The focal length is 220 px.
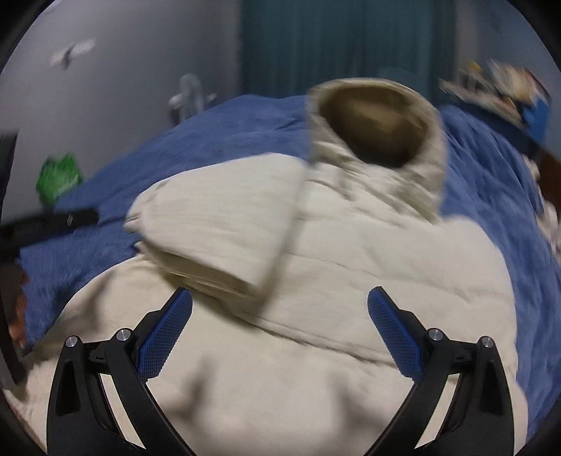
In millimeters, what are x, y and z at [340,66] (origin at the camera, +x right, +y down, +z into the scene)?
(598, -1645, 1649)

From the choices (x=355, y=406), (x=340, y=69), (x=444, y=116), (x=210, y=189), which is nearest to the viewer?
(x=355, y=406)

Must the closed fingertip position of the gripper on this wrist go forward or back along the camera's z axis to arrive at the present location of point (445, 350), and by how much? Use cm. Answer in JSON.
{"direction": "back", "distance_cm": 7.9}

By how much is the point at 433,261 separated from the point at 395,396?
165mm

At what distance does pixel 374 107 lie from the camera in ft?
1.11

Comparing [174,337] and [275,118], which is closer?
[174,337]

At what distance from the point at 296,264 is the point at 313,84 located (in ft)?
7.58

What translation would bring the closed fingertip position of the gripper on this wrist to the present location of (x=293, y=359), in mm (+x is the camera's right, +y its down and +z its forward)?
(10, 78, 38)

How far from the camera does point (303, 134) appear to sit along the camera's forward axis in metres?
0.58

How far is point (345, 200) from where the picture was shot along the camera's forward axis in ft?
1.11

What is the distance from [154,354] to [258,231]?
0.14 metres

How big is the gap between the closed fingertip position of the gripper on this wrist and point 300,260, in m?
0.10

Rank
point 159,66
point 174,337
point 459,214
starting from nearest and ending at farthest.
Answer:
point 174,337 → point 459,214 → point 159,66

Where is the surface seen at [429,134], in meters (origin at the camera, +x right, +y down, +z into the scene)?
(0.259, -0.166, 0.283)

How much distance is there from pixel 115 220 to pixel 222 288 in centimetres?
29.5

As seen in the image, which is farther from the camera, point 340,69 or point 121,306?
point 340,69

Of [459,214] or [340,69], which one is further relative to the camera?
[340,69]

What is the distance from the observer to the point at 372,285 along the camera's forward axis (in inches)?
8.04

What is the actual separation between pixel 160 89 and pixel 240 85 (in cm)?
105.1

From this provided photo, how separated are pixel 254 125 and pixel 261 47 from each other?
6.281 ft

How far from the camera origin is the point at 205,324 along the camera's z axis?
0.596ft

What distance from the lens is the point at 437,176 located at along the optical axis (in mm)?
290

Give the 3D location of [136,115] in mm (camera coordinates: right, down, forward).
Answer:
(-1132, -896, 1232)

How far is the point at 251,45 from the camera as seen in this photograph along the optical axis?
171.1cm

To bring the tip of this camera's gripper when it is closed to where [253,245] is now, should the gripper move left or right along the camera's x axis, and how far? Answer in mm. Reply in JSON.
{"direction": "left", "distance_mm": 25}

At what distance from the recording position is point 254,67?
1892 mm

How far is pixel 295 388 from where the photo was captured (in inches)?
5.54
